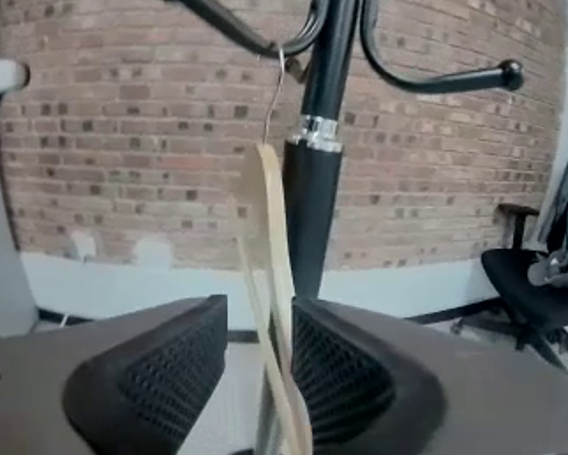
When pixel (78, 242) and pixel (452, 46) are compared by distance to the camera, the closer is pixel (452, 46).
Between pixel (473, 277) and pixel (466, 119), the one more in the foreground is pixel (466, 119).
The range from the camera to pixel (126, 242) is 95.0 cm.
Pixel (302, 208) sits 21.8 cm from the camera.
